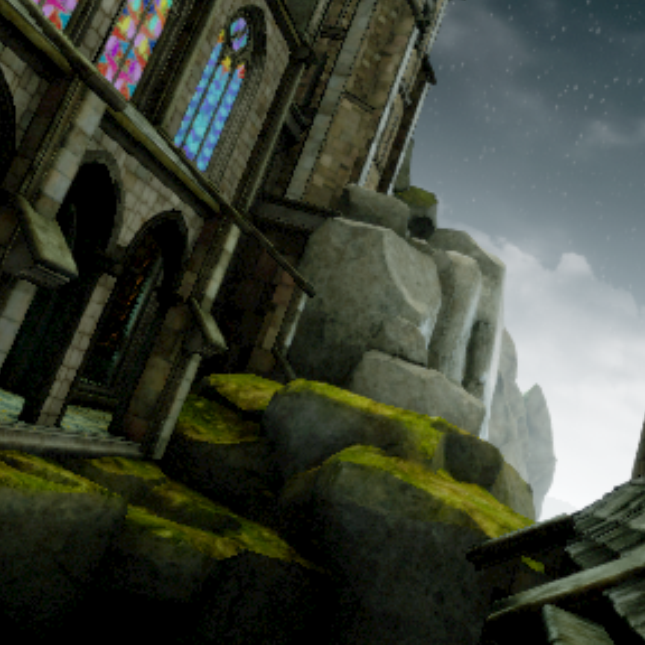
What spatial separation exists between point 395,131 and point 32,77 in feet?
74.0

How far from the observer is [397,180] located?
34.4 meters

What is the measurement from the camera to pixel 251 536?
13762 millimetres

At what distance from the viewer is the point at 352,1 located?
2754cm

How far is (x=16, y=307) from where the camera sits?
10.3 meters

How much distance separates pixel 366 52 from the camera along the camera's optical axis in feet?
89.0

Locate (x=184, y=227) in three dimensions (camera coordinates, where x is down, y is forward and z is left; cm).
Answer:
(-213, 1542, 300)

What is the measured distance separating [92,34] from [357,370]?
11935 millimetres

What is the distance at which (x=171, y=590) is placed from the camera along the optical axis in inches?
466

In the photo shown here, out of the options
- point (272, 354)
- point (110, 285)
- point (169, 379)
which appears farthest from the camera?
point (272, 354)

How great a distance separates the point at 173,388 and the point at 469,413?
993 centimetres

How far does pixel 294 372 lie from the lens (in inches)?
870

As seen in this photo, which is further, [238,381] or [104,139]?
[238,381]

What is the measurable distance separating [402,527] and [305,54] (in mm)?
16412

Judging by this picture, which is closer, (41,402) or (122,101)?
(122,101)

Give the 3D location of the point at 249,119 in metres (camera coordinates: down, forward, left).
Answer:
(-6.61, 22.52, 2.36)

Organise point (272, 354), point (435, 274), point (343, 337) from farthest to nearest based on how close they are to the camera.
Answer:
point (435, 274), point (343, 337), point (272, 354)

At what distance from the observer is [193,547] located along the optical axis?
12104 mm

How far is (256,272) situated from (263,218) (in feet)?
6.46

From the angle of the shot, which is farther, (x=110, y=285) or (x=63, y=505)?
(x=110, y=285)

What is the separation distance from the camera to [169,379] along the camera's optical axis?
1556cm

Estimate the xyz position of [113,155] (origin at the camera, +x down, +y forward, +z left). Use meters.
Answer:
(-3.01, 12.51, 3.73)

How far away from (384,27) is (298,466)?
744 inches
